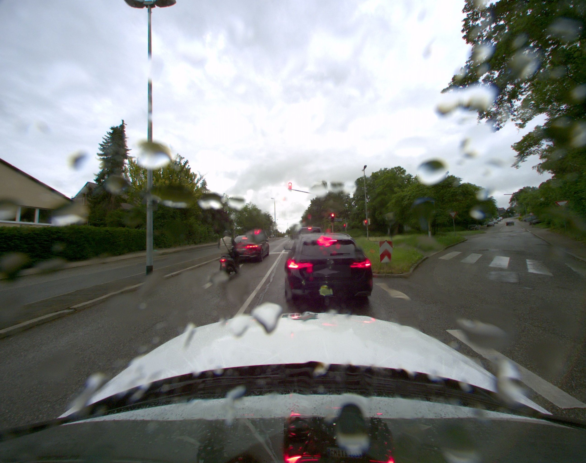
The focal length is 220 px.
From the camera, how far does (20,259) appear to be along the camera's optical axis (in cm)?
1136

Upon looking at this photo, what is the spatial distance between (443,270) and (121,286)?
1037cm

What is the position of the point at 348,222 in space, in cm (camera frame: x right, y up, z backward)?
(1185, 175, -5049)

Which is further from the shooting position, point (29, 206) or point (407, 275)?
point (29, 206)

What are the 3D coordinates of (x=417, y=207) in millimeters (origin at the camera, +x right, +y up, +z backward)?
(9828, 1836, -17918)

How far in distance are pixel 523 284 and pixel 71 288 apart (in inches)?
505

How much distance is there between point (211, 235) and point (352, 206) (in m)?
32.7

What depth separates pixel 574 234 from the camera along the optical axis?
1633cm

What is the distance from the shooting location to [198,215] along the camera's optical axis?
121ft

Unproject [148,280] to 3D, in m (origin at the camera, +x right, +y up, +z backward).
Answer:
(-4.76, -1.58, -7.01)

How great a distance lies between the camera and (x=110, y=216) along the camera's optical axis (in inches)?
915

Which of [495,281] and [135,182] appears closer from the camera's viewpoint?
[495,281]

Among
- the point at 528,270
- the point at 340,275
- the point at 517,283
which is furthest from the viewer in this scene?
the point at 528,270

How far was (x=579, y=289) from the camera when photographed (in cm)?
500

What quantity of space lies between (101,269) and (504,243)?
2598 cm

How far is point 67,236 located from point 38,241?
1.47 metres

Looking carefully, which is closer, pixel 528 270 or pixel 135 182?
pixel 528 270

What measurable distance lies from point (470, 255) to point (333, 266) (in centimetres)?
1068

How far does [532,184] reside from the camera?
19878mm

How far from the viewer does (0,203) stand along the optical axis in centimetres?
1719

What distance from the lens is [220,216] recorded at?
42.6 metres

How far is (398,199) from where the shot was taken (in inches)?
762

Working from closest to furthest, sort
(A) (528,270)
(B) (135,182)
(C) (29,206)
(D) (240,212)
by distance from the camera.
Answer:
(A) (528,270), (C) (29,206), (B) (135,182), (D) (240,212)
